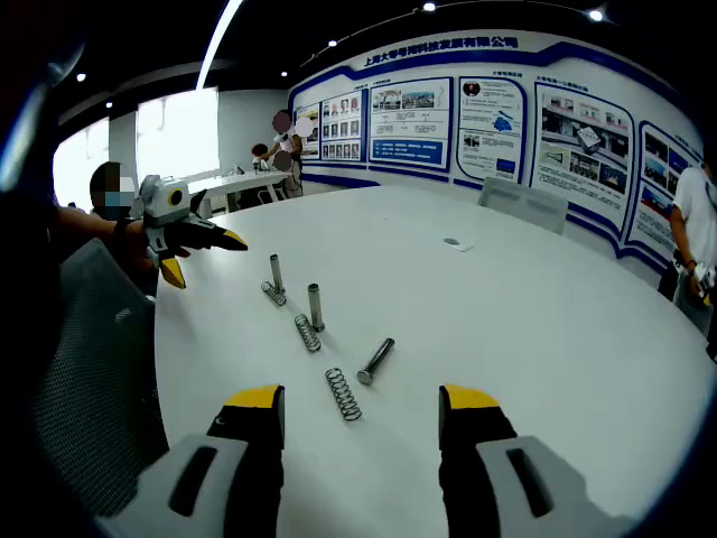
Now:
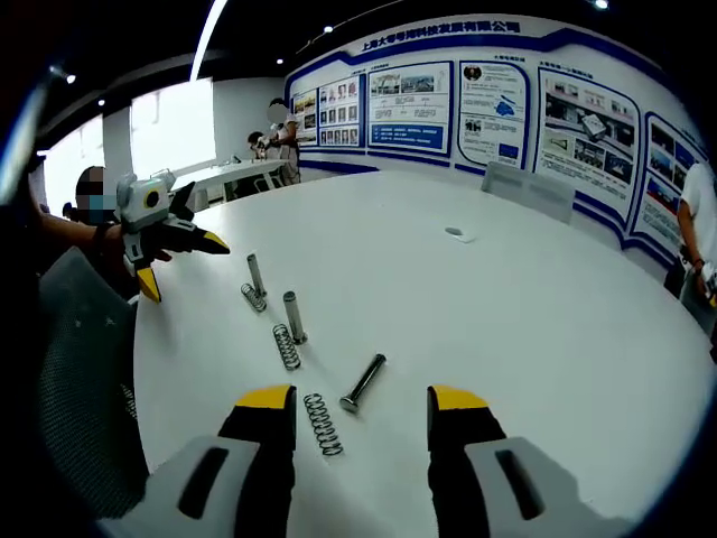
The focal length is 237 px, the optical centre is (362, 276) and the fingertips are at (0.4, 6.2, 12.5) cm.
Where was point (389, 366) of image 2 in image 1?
[398, 350]
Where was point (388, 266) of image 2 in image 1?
[394, 269]
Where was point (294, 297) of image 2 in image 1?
[317, 288]
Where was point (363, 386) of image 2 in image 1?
[377, 362]
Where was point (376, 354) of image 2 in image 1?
[387, 338]
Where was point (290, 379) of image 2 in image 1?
[310, 360]
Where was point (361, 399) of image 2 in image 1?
[376, 373]
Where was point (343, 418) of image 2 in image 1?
[360, 389]
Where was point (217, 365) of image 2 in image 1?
[242, 350]
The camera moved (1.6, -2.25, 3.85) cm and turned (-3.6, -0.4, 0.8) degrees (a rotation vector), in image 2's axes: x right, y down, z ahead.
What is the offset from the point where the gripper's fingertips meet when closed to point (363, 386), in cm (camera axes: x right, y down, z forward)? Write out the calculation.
Same point in image 1: (377, 362)
Lens distortion: too large to triangulate
Depth ≈ 17.8 cm
Right of the camera ≈ 0.1 cm
Down from the camera ≈ 8.9 cm
Offset = (right, down, depth) - fingertips = (0.1, 8.9, 17.8) - (0.4, 6.2, 12.5) = (-0.3, 2.7, 5.3) cm
Is that point where the fingertips would close? no
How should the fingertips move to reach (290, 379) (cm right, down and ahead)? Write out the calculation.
Same point in image 1: (310, 360)
Lens distortion: too large to triangulate
Depth ≈ 19.0 cm
Right of the camera ≈ -6.4 cm
Down from the camera ≈ 9.2 cm
Offset = (right, down, depth) - fingertips = (-6.4, 9.2, 19.0) - (0.4, 6.2, 12.5) = (-6.8, 3.0, 6.5) cm
Is that point where the fingertips would close? no
